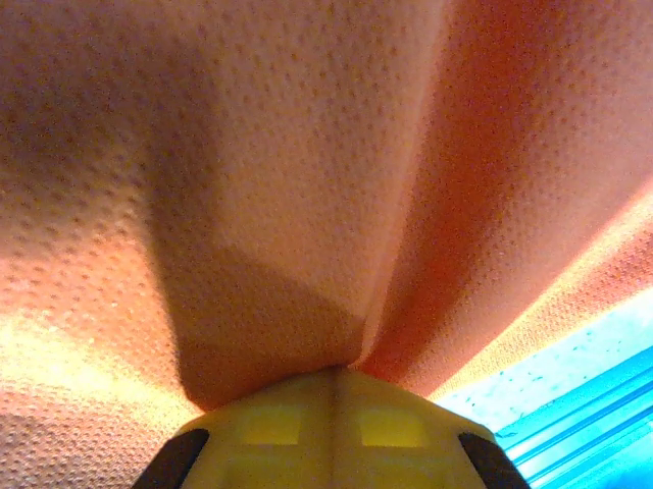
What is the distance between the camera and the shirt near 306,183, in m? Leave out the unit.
0.062
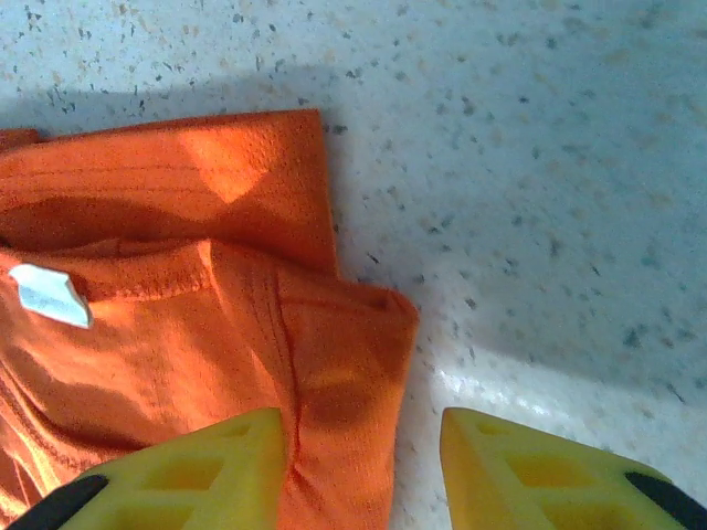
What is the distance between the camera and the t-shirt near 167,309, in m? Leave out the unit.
0.120
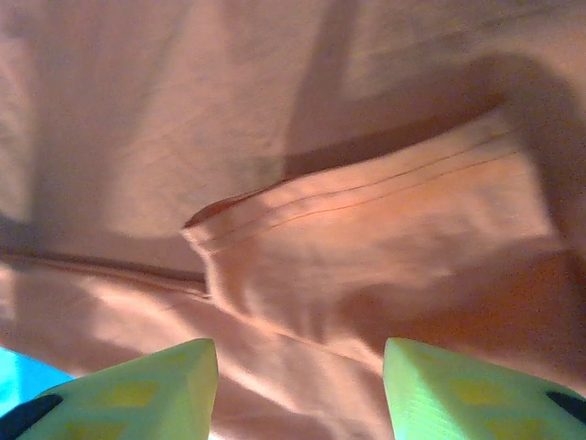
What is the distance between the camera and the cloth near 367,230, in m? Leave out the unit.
0.165
